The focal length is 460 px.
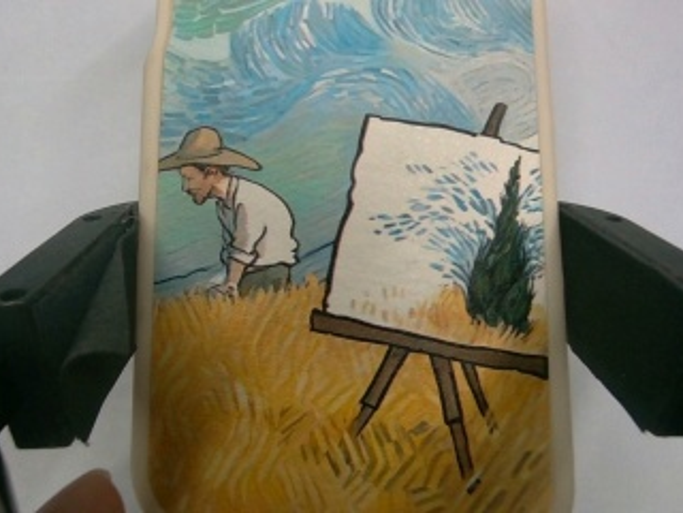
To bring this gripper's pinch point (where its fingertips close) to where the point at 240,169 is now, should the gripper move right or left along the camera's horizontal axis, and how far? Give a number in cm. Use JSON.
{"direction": "left", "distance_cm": 2.0}

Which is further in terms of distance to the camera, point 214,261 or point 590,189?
point 590,189

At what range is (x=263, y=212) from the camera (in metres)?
0.082

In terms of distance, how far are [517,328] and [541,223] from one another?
1.9cm

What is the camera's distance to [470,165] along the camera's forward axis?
0.085 meters

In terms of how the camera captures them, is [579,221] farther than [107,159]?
No

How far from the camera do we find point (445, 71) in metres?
0.090

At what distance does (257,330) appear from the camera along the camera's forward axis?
79 millimetres

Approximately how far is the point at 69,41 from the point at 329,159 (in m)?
0.128

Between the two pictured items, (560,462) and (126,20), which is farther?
(126,20)

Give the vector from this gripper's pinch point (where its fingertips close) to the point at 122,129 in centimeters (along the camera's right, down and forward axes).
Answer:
(-7.0, -3.5, 3.5)

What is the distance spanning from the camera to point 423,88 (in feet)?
0.291

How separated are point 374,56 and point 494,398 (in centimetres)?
6.7

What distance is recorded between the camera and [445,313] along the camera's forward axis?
0.082 meters

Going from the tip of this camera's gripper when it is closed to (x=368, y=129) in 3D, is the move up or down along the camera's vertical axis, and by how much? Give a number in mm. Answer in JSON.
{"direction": "up", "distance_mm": 19}

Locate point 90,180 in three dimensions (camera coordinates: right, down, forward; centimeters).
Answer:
(-7.5, -2.3, 13.6)

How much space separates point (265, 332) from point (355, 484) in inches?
1.16

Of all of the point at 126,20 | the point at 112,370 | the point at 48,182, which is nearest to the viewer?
the point at 112,370

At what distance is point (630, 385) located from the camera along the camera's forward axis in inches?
3.02

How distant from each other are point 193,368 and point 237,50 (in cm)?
6.2

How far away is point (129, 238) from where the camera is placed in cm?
8.0

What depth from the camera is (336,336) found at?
80 mm

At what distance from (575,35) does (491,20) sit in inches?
3.49

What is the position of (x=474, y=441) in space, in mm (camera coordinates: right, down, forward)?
(23, 32, 81)

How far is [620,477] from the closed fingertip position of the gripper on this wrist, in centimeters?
8.6

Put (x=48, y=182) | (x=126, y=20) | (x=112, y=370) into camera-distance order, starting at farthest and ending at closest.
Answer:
(x=126, y=20)
(x=48, y=182)
(x=112, y=370)

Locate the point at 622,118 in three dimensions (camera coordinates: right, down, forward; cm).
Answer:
(8.8, -4.3, 14.7)
